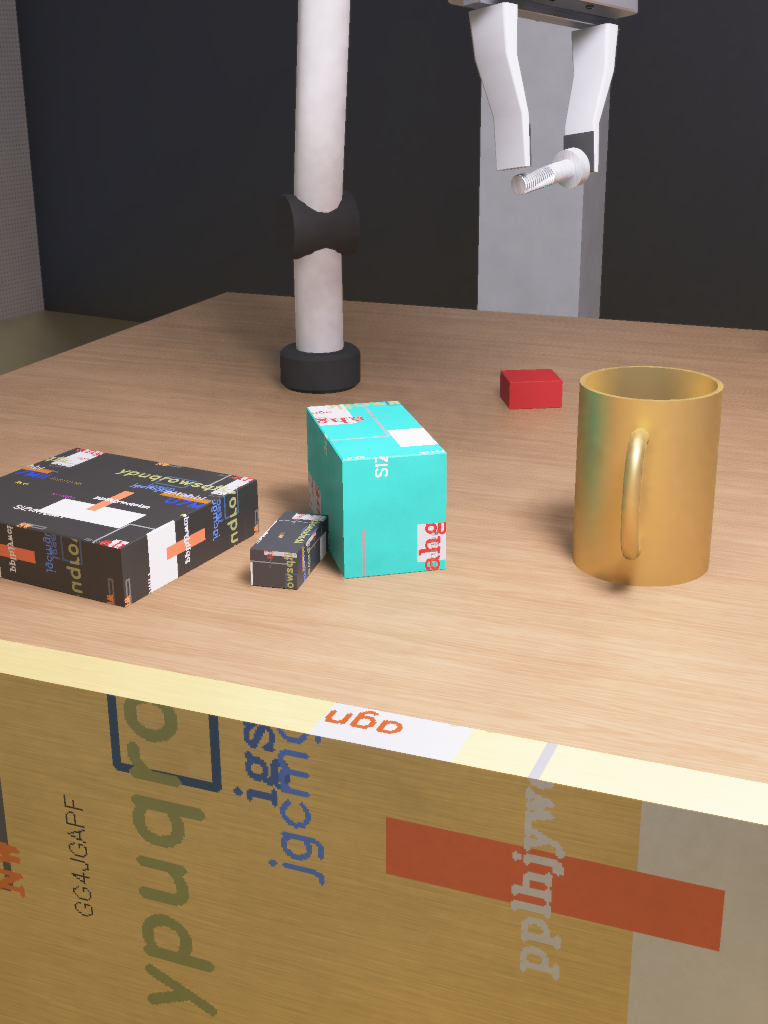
**Camera-to-bolt at (562, 171) range? Reply in plain English.**
Looking through the camera, the bolt at (562, 171) is about 79.4 cm away.

**For the box at (289, 550) and the point at (269, 233), which is farther from the camera? Reply in plain English.**
Comparing the box at (289, 550) with the point at (269, 233), the object at greater depth is the point at (269, 233).

**i need the depth for the block at (531, 389)
Reply in plain English.**
The range from the camera to the block at (531, 389) is 114.9 cm.

**Camera-to-point at (27, 516) range? Reply in plain English.**
The estimated depth of the point at (27, 516) from the camera is 80.1 cm.

**Where along the depth axis is the point at (243, 104), counting from the camera? Reply in plain English.**
Measured from the camera, the point at (243, 104) is 407.1 cm away.

**depth check: the point at (35, 418) beyond the point at (150, 475)?**
Yes

**What's the distance to the point at (527, 231) from the camera position? Reply in plain English.**
The point at (527, 231) is at a depth of 218.9 cm.

**distance camera the point at (301, 226)
Reply in plain English.**
Relative to the camera, the point at (301, 226) sits at a depth of 115.6 cm.

